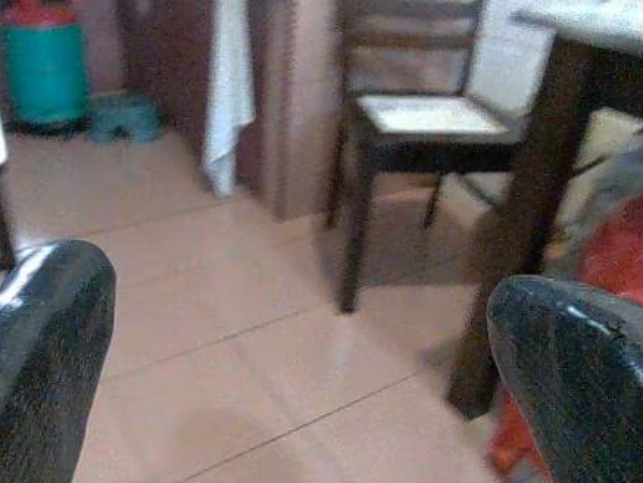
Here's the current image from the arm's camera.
depth order pixel (15, 365) vs pixel (208, 480) - farther:
Pixel (208, 480)
pixel (217, 145) depth:
168.1 cm
spatial distance pixel (217, 145) to pixel (539, 333):
164.9 cm
pixel (611, 477) depth value:
7.5 cm
nearer the camera, pixel (539, 333) or pixel (584, 255):
Pixel (539, 333)
